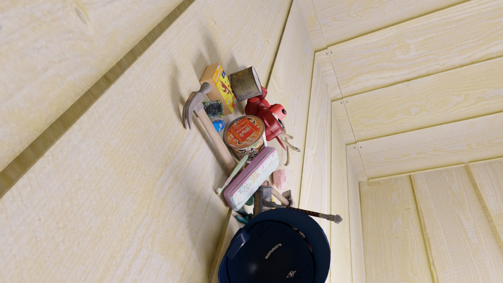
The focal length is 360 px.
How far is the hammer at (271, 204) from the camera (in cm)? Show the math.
Edge pixels: (254, 207), (340, 216)
True size parallel to the image plane ~ 22.8 cm
Size in the image = sqrt((340 - 254)**2 + (216 - 207)**2) = 86 px
Depth = focal length * true size / size in the image = 360 * 22.8 / 86 = 95.4 cm
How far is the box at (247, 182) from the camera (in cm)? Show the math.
Edge pixels: (276, 150), (227, 204)
True size parallel to the image plane ~ 20.6 cm
Size in the image = sqrt((276 - 227)**2 + (204 - 150)**2) = 73 px
Depth = focal length * true size / size in the image = 360 * 20.6 / 73 = 101.6 cm
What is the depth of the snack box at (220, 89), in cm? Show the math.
Edge pixels: (206, 67), (232, 113)
True size parallel to the image plane ~ 15.4 cm
Size in the image = sqrt((232 - 206)**2 + (113 - 67)**2) = 53 px
Depth = focal length * true size / size in the image = 360 * 15.4 / 53 = 104.6 cm
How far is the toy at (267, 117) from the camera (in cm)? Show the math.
Edge pixels: (247, 100), (286, 148)
True size parallel to the image plane ~ 20.0 cm
Size in the image = sqrt((286 - 247)**2 + (148 - 100)**2) = 62 px
Depth = focal length * true size / size in the image = 360 * 20.0 / 62 = 116.1 cm
